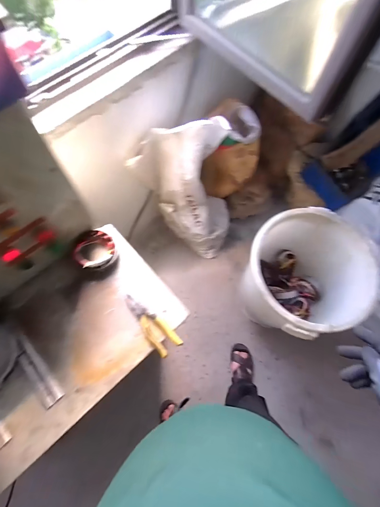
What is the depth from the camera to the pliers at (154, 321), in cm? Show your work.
Edge pixels: (125, 302), (166, 351)
Real span parallel to the image plane: about 16.1 cm
Span in the image = sqrt((166 - 125)^2 + (351 - 302)^2) = 64 px
Focal length: about 260 px
Distance = focal length * real span / span in the image = 260 * 16.1 / 64 = 65.4 cm
